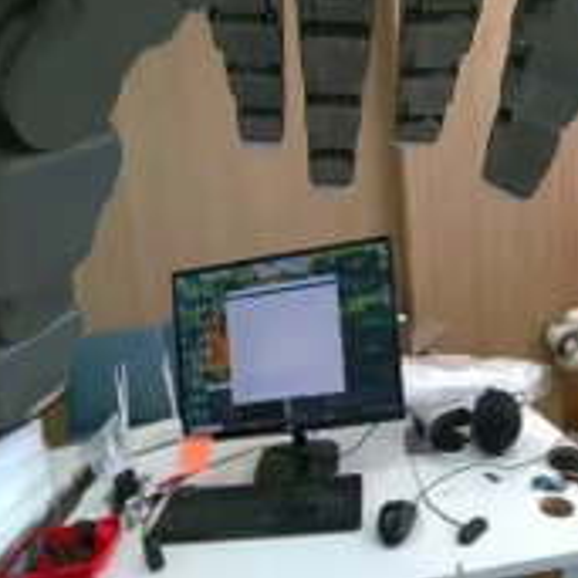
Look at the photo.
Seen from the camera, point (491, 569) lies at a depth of 28.5 inches.
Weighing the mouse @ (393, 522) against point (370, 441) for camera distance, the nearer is the mouse @ (393, 522).
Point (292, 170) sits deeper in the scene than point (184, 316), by 63.5 inches.
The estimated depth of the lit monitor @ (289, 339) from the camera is 43.3 inches.
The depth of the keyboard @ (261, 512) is 37.4 inches.
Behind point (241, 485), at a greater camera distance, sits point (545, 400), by 61.4 inches.
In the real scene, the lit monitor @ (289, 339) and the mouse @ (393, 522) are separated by 16.0 inches, point to point.
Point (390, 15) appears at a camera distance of 106.4 inches.
